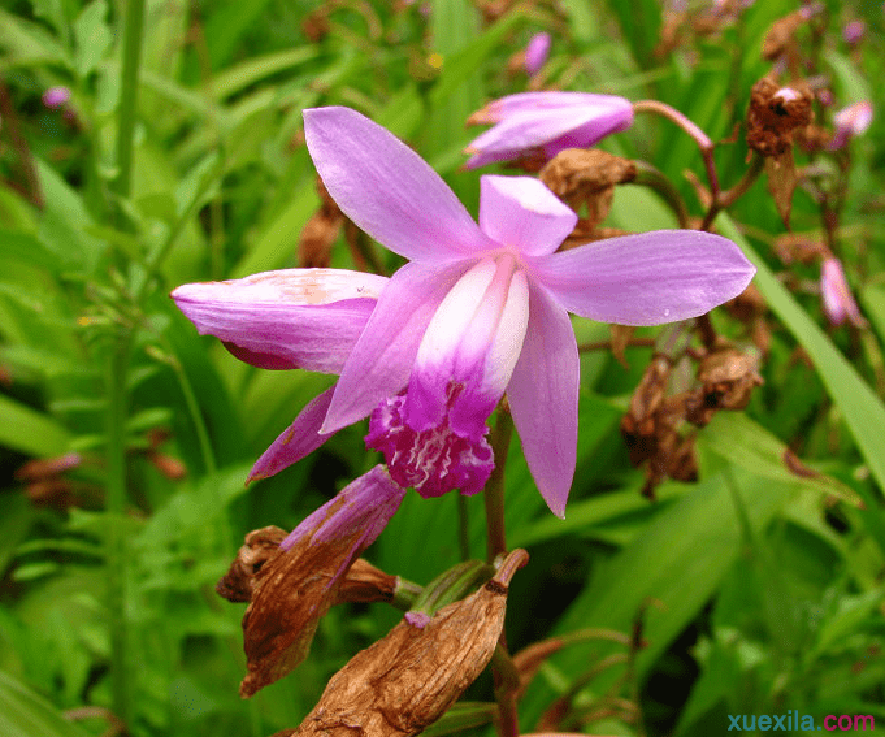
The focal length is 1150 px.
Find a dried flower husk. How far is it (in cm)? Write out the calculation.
Position in the image: (311, 575)
Edge pixels: (241, 694), (384, 468)
Apparent size = √((384 - 241)² + (694 - 468)²) = 267 px
Physical size ≈ 2.8 cm
Depth = focal length × physical size / apparent size = 1150 × 2.8 / 267 = 12.1 cm
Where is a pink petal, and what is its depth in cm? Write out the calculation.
Position in the image: (549, 399)
Edge pixels: (541, 287), (554, 514)
Apparent size = √((554 - 541)² + (514 - 287)²) = 227 px
Physical size ≈ 2.4 cm
Depth = focal length × physical size / apparent size = 1150 × 2.4 / 227 = 12.2 cm
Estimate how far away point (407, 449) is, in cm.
11.6
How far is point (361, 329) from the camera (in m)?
0.115
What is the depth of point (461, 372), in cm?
11.3
